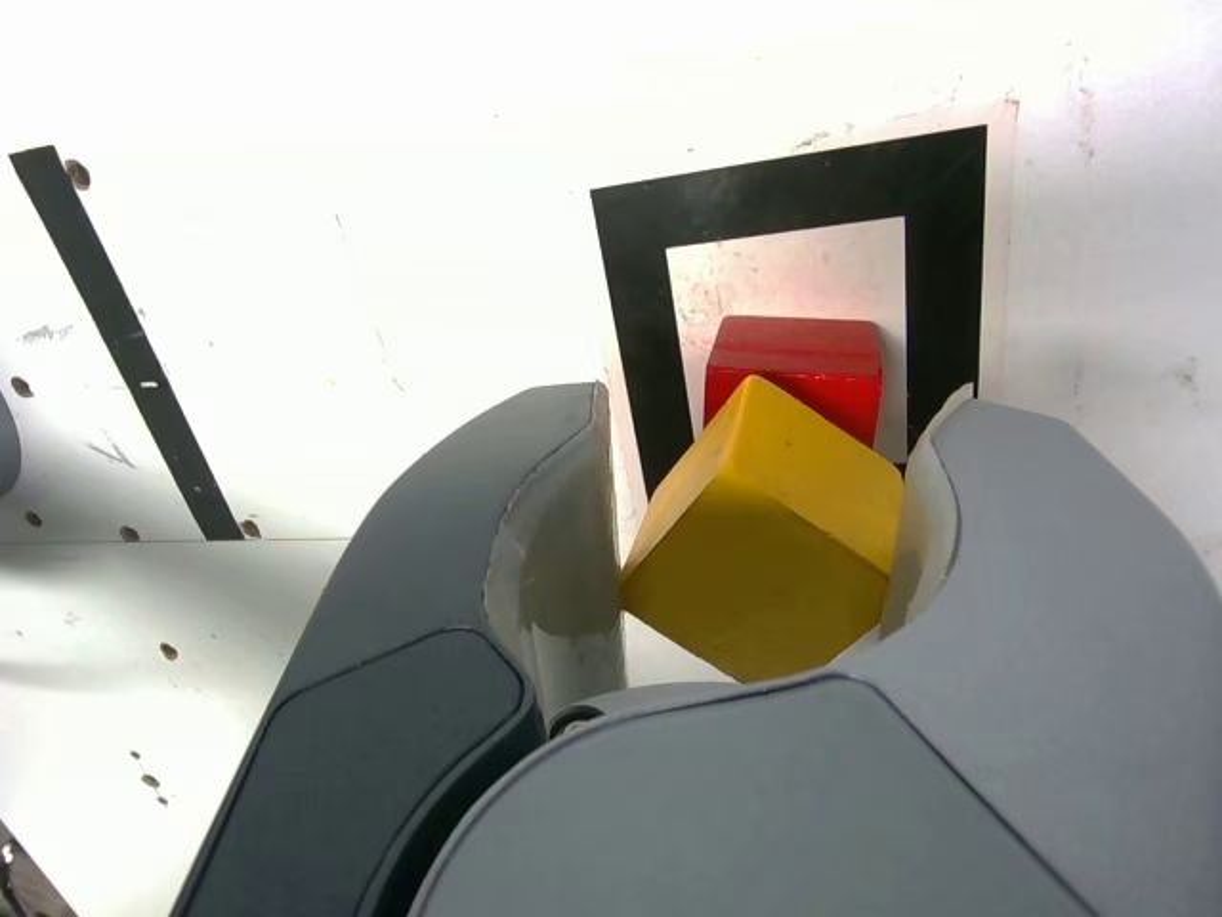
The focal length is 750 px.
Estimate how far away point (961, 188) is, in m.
0.180
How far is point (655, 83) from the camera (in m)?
0.185
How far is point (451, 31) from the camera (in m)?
0.191
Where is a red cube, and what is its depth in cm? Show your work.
Location: (825, 362)
Endpoints: (709, 361), (881, 385)
Size in the image = √((881 - 709)² + (385 - 361)²) = 174 px
Actual size ≈ 3.9 cm
Distance = focal length × actual size / size in the image = 750 × 3.9 / 174 = 16.8 cm
